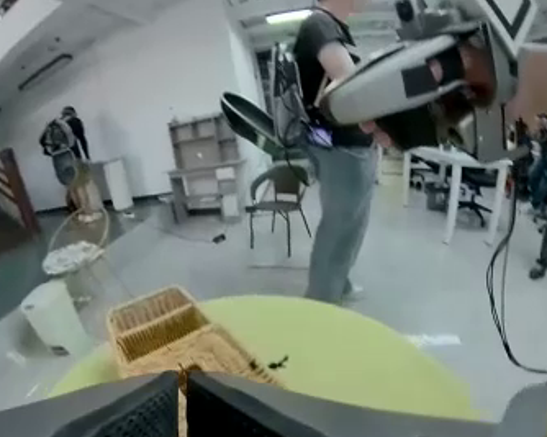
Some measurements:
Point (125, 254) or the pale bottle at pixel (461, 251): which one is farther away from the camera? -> no pale bottle visible
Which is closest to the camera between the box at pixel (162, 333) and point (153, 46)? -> the box at pixel (162, 333)
